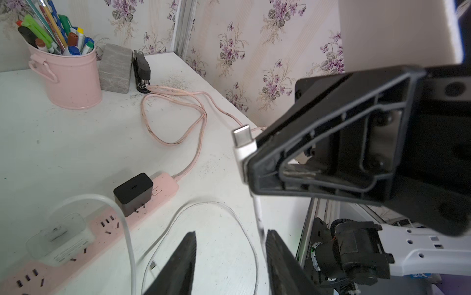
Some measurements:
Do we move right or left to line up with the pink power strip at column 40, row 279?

Left

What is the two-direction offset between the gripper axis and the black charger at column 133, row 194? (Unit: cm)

Left by 14.3cm, down by 7.8cm

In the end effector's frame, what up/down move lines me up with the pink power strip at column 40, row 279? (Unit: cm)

Down by 12.9cm

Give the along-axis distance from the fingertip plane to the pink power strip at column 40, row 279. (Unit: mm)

43mm

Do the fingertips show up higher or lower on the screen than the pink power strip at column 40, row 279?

Higher

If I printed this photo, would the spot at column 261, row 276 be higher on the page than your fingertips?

No

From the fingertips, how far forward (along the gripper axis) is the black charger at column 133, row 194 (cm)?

12.0cm

